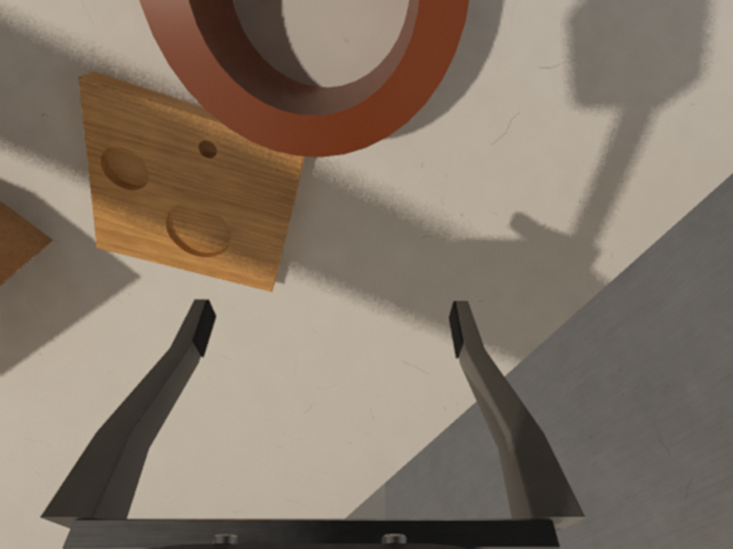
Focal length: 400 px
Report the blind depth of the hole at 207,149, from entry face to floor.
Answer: 0.6 cm
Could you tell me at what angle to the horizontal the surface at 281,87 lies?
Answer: 90°
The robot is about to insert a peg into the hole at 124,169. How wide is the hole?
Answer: 2.4 cm
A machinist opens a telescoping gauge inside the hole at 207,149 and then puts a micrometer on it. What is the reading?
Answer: 0.9 cm
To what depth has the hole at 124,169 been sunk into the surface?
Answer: 0.6 cm
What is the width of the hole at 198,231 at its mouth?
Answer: 3.6 cm
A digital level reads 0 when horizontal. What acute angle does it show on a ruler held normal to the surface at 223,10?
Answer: 0°
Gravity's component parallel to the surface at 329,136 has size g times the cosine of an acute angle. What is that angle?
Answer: 90°
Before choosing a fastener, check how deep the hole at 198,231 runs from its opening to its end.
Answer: 0.5 cm
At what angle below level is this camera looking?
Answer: 53°
